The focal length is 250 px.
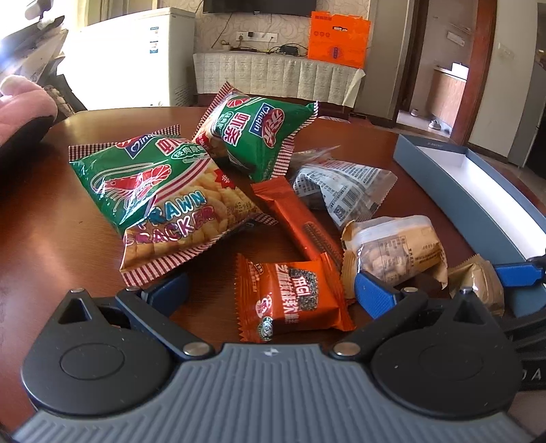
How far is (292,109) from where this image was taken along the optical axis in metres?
0.23

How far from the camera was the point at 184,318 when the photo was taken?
0.14m

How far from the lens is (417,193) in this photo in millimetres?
283

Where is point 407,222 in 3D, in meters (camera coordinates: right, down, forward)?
(0.095, 0.007, 0.163)

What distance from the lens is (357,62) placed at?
4.955 ft

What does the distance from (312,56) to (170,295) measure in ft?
6.18

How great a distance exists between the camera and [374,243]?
16.1 centimetres

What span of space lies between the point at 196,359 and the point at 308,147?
0.33 meters

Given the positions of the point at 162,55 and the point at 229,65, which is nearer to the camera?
the point at 162,55

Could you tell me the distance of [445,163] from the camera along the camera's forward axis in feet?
1.19

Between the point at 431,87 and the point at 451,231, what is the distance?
12.379ft

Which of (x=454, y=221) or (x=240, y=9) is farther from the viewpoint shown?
(x=240, y=9)

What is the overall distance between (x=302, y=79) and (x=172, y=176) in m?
1.76

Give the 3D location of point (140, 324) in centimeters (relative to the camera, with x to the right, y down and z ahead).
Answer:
(-4.3, 3.7, 6.9)

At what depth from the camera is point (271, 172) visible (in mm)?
236

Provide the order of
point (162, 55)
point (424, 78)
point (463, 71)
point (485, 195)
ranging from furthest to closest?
1. point (424, 78)
2. point (463, 71)
3. point (162, 55)
4. point (485, 195)

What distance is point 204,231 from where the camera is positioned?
6.14 inches

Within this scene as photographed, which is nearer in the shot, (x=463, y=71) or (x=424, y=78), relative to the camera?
(x=463, y=71)

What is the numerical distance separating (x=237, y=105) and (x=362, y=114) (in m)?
2.19

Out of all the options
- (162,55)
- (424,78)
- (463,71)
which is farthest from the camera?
(424,78)

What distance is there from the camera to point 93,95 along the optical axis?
149.2 centimetres

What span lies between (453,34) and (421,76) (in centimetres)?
93.8

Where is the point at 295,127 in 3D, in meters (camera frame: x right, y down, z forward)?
(0.022, -0.085, 0.246)
